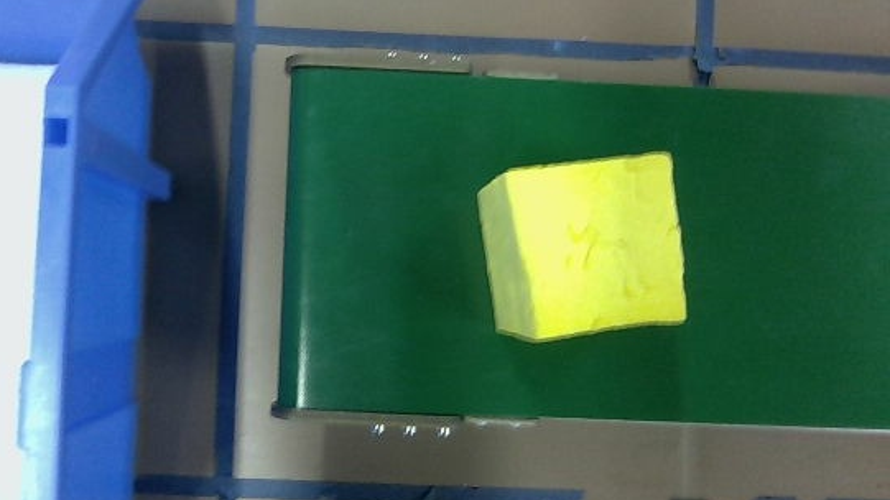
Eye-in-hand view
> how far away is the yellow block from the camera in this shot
28.2 centimeters
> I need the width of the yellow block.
7.7 centimeters
